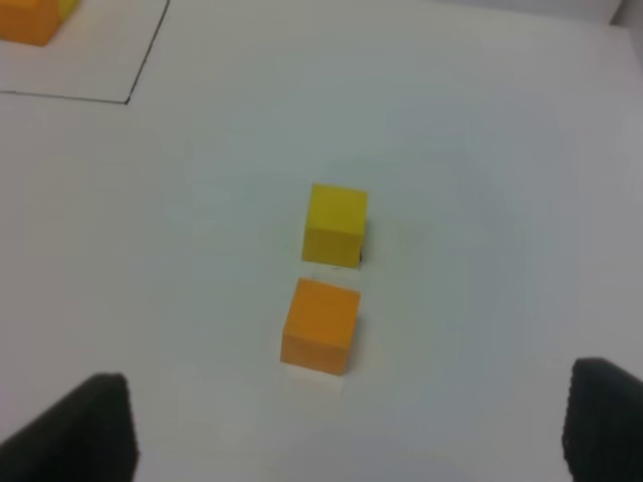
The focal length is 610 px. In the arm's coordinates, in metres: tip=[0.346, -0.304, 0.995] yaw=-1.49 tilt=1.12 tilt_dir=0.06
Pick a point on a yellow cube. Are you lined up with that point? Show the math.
Yellow cube: at (334, 224)
Going straight down, the gripper lands: below the picture
Error right in the picture: about 0.024 m
Error up in the picture: about 0.223 m
Picture right, in the arm's axes = (cos(yaw), sin(yaw)) = (cos(-1.49), sin(-1.49)) = (0.081, -0.997)
Picture up, in the arm's axes = (-sin(yaw), cos(yaw)) = (0.997, 0.081)
Move = error right * picture right + error up * picture up = 0.024 * (0.081, -0.997) + 0.223 * (0.997, 0.081) = (0.224, -0.006) m
New position = tip + move = (0.346, -0.304) + (0.224, -0.006) = (0.570, -0.310) m
Length of the move = sqrt(0.224^2 + (-0.006)^2) = 0.224 m
Lined up (within 0.02 m)? 0.224 >= 0.02, so no
